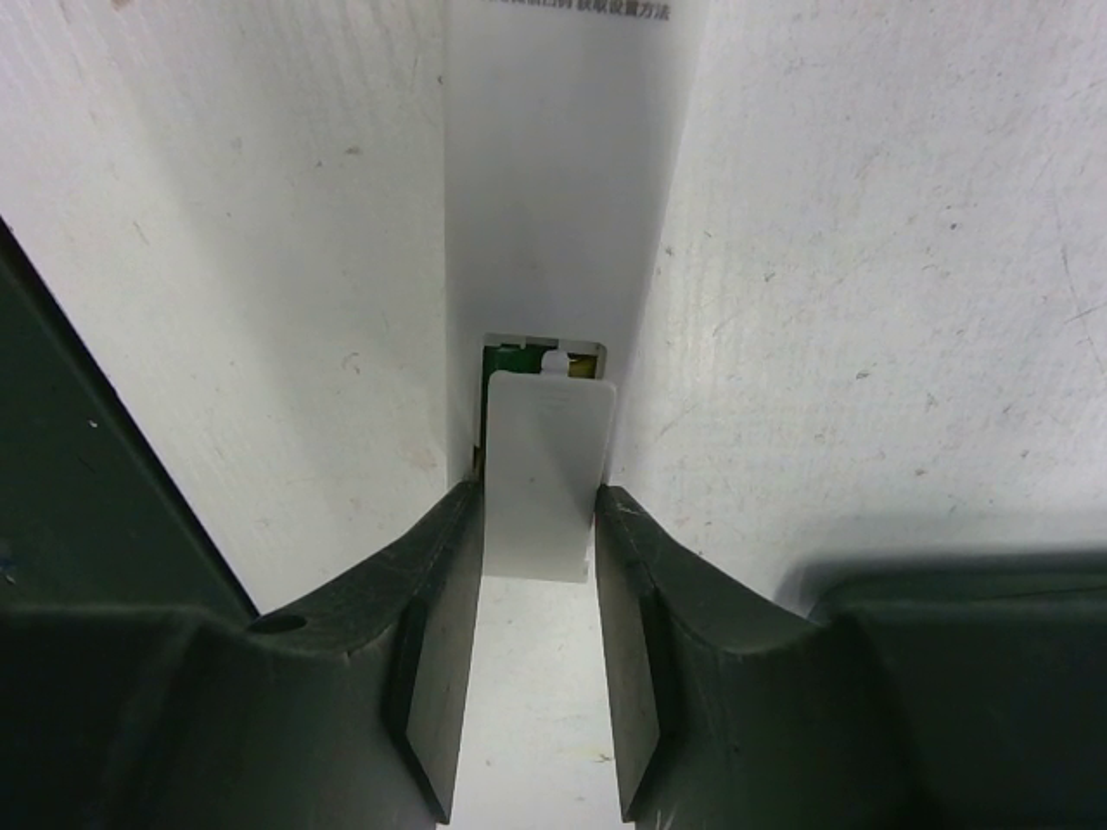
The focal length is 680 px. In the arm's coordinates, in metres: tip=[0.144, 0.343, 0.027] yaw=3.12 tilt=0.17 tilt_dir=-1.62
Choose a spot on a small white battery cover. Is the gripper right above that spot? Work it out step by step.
Small white battery cover: pixel (550, 450)
Where the gripper would land: (536, 498)
Error right in the picture ≈ 0.003 m
Error up in the picture ≈ 0.017 m
Picture right, in the arm's axes = (cos(yaw), sin(yaw)) = (cos(3.12), sin(3.12)) = (-1.000, 0.022)
Picture up, in the arm's axes = (-sin(yaw), cos(yaw)) = (-0.022, -1.000)
Move = error right × picture right + error up × picture up = 0.003 × (-1.000, 0.022) + 0.017 × (-0.022, -1.000) = (-0.003, -0.017) m
Goal = tip + move = (0.144, 0.343) + (-0.003, -0.017) = (0.141, 0.326) m
Distance to move = √((-0.003)² + (-0.017)²) = 0.017 m
Lined up (within 0.02 m)? 0.017 < 0.02, so yes
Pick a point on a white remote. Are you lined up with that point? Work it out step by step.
White remote: pixel (563, 173)
Where the gripper would land: (536, 498)
Error right in the picture ≈ 0.003 m
Error up in the picture ≈ 0.073 m
Picture right, in the arm's axes = (cos(yaw), sin(yaw)) = (cos(3.12), sin(3.12)) = (-1.000, 0.022)
Picture up, in the arm's axes = (-sin(yaw), cos(yaw)) = (-0.022, -1.000)
Move = error right × picture right + error up × picture up = 0.003 × (-1.000, 0.022) + 0.073 × (-0.022, -1.000) = (-0.005, -0.073) m
Goal = tip + move = (0.144, 0.343) + (-0.005, -0.073) = (0.139, 0.270) m
Distance to move = √((-0.005)² + (-0.073)²) = 0.073 m
Lined up (within 0.02 m)? 0.073 ≥ 0.02, so no
